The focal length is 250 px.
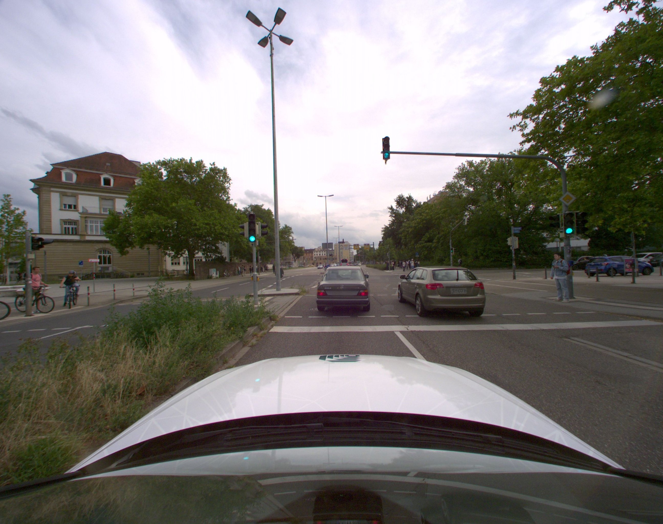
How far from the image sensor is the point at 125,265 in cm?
4020

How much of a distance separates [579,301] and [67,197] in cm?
6058

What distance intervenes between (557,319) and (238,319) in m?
7.83

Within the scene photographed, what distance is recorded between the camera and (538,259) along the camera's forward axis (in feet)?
106

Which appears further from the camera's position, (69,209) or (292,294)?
(69,209)

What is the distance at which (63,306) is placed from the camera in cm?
1184

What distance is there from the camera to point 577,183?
1213cm

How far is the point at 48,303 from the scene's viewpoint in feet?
41.8

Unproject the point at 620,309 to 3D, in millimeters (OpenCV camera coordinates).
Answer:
(8041, 1368, 7013)

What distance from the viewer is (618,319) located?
6073 mm

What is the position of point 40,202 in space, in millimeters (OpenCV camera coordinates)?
(-49232, -9487, 41360)

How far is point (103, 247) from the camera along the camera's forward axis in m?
38.8

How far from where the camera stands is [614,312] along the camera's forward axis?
6933 mm

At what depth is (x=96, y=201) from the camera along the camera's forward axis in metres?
41.0

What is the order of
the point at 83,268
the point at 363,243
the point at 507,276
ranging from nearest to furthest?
the point at 507,276
the point at 83,268
the point at 363,243

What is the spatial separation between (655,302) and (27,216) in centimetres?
4737

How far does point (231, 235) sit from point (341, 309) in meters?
27.6

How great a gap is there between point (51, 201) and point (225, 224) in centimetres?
3087

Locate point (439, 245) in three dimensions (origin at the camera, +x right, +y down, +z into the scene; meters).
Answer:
(17.33, -2.45, 41.62)

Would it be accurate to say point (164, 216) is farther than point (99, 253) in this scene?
No

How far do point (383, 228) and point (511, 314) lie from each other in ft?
204

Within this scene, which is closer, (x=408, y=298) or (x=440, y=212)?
(x=408, y=298)

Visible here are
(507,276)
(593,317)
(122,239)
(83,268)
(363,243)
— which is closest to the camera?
(593,317)
